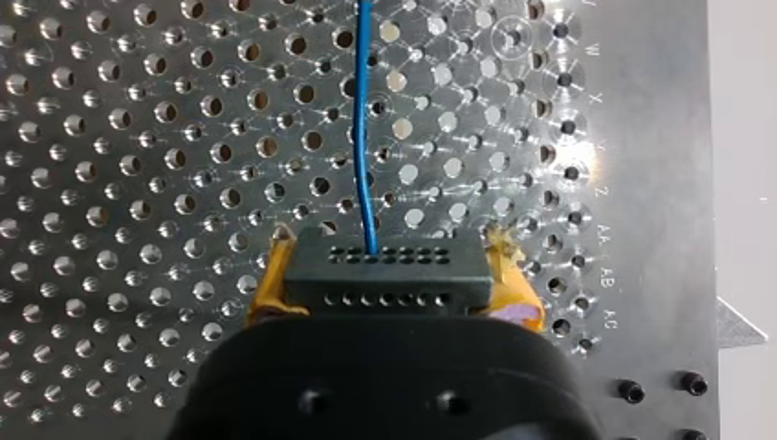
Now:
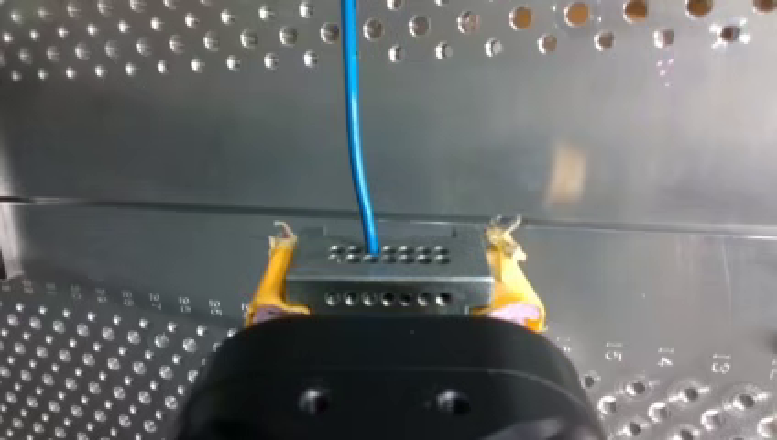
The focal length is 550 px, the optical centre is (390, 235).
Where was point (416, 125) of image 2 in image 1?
out of view
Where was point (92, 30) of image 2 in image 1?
out of view
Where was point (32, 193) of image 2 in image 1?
out of view
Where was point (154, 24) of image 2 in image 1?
out of view
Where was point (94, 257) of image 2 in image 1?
out of view
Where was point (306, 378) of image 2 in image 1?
on the gripper
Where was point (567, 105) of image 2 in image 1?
out of view
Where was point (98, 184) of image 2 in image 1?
out of view
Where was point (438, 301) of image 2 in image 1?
moved
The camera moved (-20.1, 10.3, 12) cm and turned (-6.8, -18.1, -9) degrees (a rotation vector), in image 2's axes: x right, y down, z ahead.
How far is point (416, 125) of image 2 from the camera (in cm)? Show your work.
Same point in image 1: out of view, so can't triangulate
Depth ≈ 23.9 cm
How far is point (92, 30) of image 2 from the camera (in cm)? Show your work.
Same point in image 1: out of view, so can't triangulate
Depth ≈ 28.1 cm
